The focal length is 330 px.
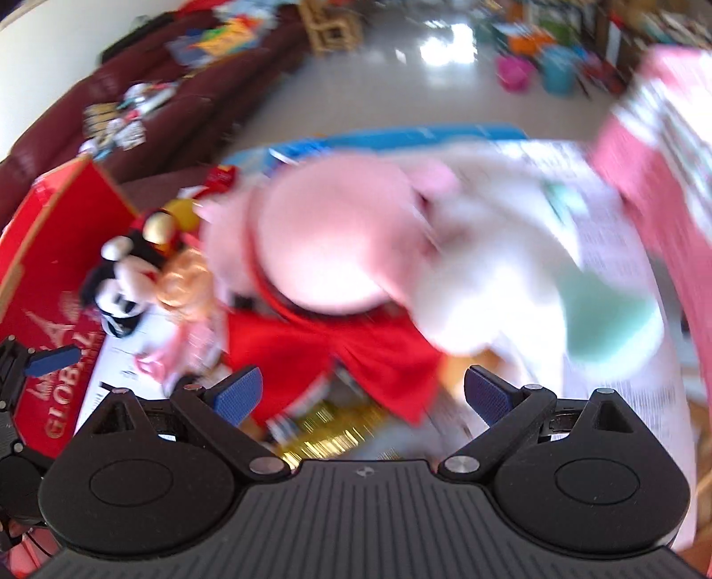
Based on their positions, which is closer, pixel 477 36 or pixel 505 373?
pixel 505 373

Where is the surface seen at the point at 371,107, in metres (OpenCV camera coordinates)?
(0.027, -0.975, 1.588)

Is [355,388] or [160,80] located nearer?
[355,388]

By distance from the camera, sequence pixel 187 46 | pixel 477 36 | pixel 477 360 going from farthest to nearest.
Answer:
1. pixel 477 36
2. pixel 187 46
3. pixel 477 360

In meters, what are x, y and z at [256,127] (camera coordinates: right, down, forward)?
(-0.644, -0.950, 1.710)

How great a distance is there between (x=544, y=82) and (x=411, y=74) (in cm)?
83.5

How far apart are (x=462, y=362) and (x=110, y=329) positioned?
46.3 centimetres

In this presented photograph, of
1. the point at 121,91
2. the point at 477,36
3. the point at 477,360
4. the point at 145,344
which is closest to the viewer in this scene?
the point at 477,360

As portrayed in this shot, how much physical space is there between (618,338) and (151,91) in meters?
2.028

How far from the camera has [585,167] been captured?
0.362 metres

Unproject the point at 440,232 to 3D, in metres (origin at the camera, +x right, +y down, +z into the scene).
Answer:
(0.052, -0.040, 0.226)

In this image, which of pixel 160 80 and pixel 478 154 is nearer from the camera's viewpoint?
pixel 478 154

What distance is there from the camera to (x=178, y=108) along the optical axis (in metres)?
1.208

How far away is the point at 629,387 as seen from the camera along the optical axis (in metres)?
0.229

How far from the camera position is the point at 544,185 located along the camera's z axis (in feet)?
0.799

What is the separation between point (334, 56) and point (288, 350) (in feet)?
9.263

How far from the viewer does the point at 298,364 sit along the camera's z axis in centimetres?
22.3

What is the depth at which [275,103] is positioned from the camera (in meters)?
1.862

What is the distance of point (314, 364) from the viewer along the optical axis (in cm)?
22.5

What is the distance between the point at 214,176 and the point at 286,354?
1.439ft

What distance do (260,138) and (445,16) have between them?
2.733 meters

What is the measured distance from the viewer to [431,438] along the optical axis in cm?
22.7

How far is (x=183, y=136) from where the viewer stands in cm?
122.5
